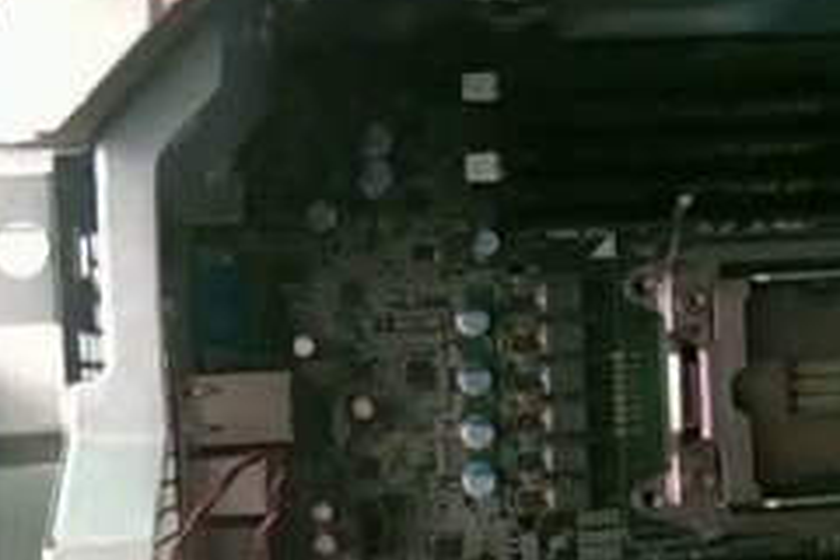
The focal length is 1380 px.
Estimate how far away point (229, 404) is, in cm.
32.9
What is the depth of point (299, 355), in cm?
35.6
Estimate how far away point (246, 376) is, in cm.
32.9
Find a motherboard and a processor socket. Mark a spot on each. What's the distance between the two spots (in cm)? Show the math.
Motherboard: pixel (761, 477), depth: about 35.9 cm
Processor socket: pixel (824, 362), depth: about 36.0 cm
Offset in the image plane: about 3.4 cm
Depth offset = 36.0 - 35.9 = 0.1 cm
Straight-line distance = sqrt(offset in the image plane^2 + depth offset^2) = sqrt(3.4^2 + 0.1^2) = 3.4 cm
